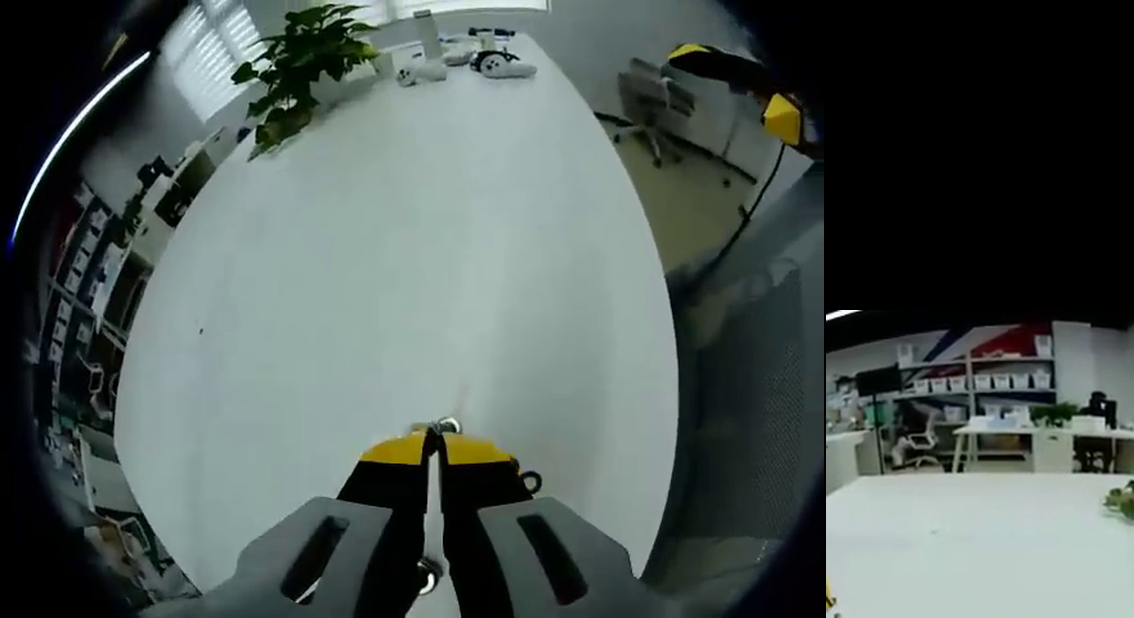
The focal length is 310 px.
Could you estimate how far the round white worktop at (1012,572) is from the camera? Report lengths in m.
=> 0.53
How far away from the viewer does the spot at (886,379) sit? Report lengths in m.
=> 4.01
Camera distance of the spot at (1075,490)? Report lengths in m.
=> 1.02
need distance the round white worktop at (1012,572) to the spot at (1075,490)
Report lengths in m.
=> 0.57
